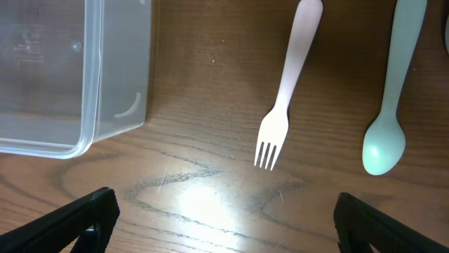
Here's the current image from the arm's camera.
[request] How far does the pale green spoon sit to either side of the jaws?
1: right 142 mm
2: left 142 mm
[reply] 1
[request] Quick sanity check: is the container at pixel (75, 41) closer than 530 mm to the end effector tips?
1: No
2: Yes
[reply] 2
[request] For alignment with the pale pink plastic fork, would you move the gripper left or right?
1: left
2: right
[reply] 2
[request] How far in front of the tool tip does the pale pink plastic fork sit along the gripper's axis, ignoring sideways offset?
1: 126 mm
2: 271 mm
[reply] 1
